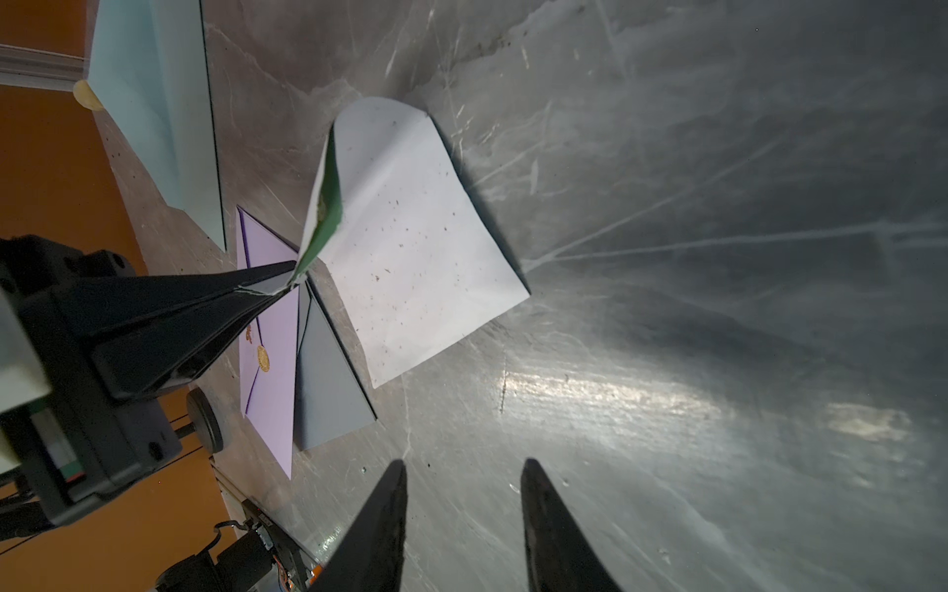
Q: Locate the purple envelope and estimate the distance from the camera (centimetres).
A: [272, 359], 30 centimeters
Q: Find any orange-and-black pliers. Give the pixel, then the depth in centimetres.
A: not in the image
Q: Where in the image do you see any letter paper, and how far from the camera (in centimetres)?
A: [426, 257], 17 centimeters
